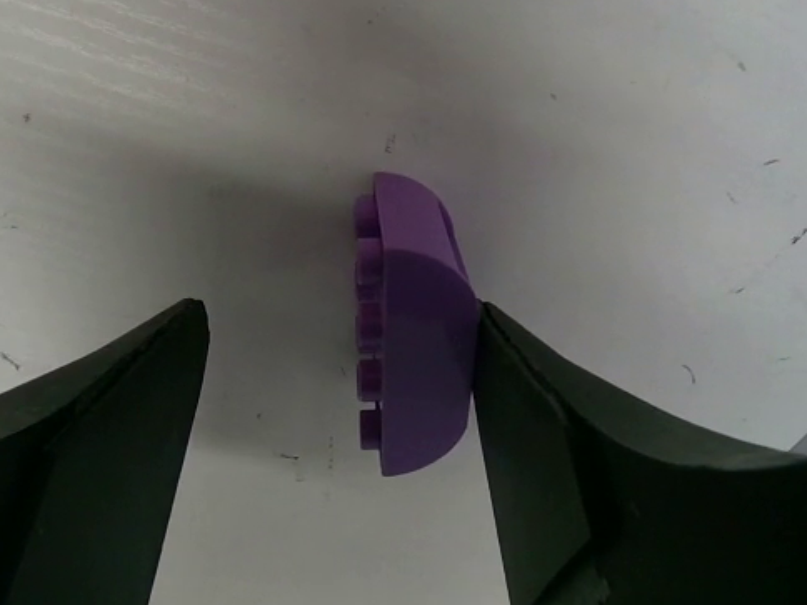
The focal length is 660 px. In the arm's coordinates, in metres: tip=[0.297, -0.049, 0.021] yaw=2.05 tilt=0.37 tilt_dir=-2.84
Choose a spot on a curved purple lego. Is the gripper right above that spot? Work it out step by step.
Curved purple lego: at (417, 314)
Spot straight below the gripper: (335, 284)
Gap right in the picture: about 0.015 m
Gap up in the picture: about 0.015 m, after correcting for the viewing angle (in raw pixels, the point is below the landing spot)
Picture right, in the arm's axes = (cos(yaw), sin(yaw)) = (cos(2.05), sin(2.05)) = (-0.461, 0.887)
Picture up, in the arm's axes = (-sin(yaw), cos(yaw)) = (-0.887, -0.461)
Move = gap right * picture right + gap up * picture up = 0.015 * (-0.461, 0.887) + 0.015 * (-0.887, -0.461) = (-0.020, 0.006) m
Target = tip + move = (0.297, -0.049) + (-0.020, 0.006) = (0.277, -0.043) m
Length of the move = sqrt((-0.020)^2 + 0.006^2) = 0.021 m
Lined up (within 0.02 m)? 0.021 >= 0.02, so no
